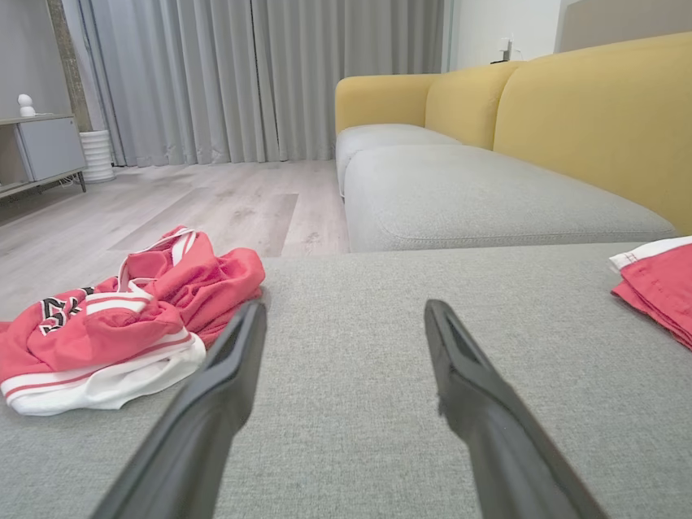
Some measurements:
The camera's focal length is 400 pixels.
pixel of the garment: (108,324)
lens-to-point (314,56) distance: 3.47 metres.
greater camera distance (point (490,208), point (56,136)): Point (56,136).
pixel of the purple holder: Not in view.
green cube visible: No.
